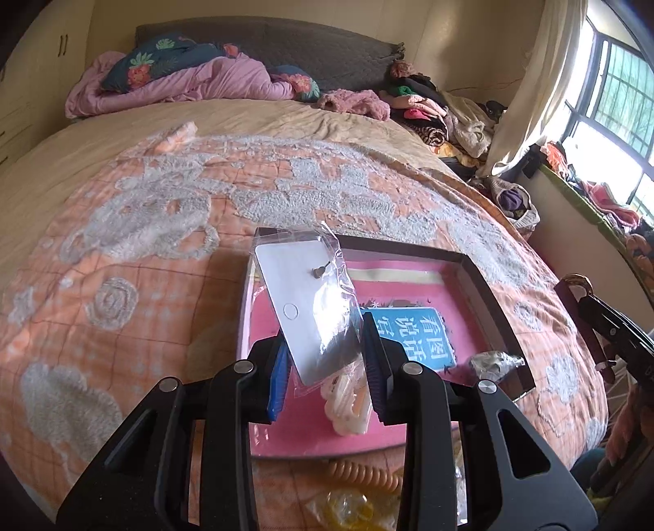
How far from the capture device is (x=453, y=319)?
28.4 centimetres

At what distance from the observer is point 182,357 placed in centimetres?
18.0

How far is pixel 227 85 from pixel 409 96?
3.530 ft

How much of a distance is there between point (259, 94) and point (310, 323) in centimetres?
134.6

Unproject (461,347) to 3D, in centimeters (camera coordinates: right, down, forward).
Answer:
(15.9, 10.2, 25.4)

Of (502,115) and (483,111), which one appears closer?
(502,115)

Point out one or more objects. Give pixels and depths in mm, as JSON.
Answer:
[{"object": "pink-lined box", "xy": [482, 286], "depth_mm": 304}, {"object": "bagged earring card", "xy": [305, 302], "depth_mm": 103}]

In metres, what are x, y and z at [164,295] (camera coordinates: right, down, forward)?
(-0.162, 0.035, 0.214)

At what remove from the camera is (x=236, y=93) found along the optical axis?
1.017 m

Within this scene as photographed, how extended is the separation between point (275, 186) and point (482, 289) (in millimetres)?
366

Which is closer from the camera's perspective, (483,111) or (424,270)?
(424,270)

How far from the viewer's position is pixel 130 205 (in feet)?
0.982

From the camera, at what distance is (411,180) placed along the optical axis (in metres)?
0.620

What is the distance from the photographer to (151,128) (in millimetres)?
594

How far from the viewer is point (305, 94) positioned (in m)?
1.168

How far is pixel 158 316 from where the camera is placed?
0.198 metres

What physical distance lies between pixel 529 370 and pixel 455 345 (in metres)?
0.104

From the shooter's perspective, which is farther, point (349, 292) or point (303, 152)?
point (303, 152)
